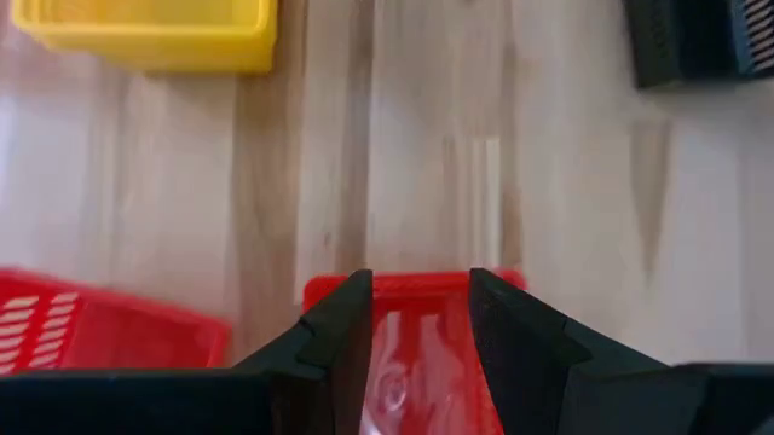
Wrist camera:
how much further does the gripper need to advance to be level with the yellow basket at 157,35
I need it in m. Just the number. 0.111
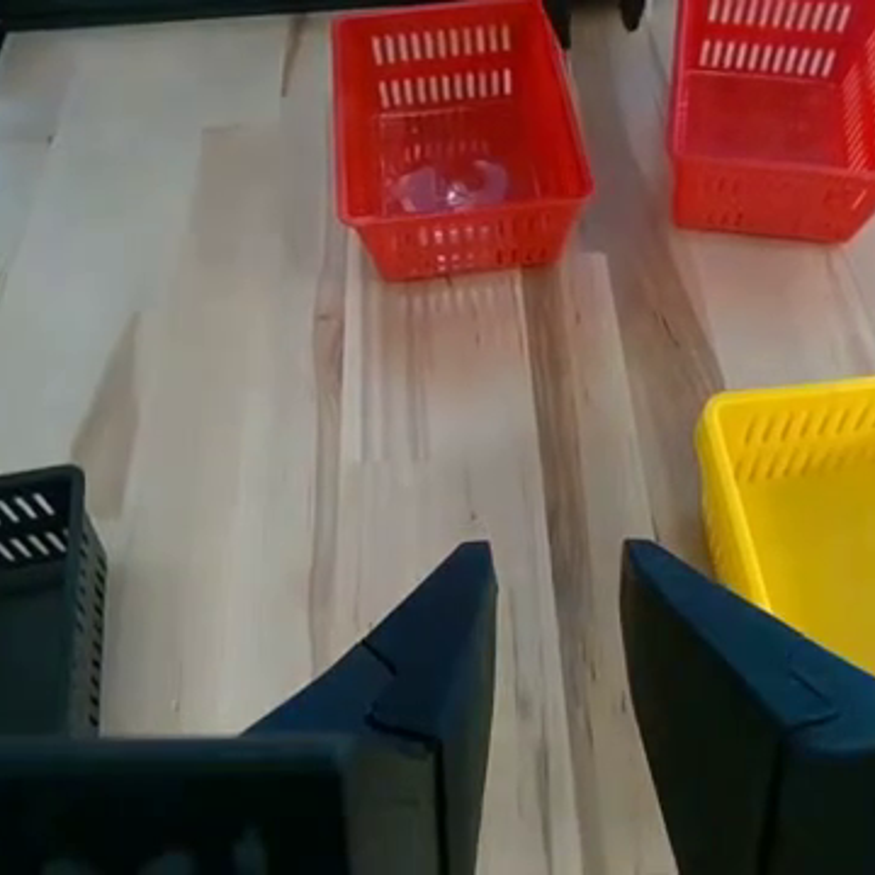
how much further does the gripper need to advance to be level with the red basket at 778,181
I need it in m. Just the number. 0.288
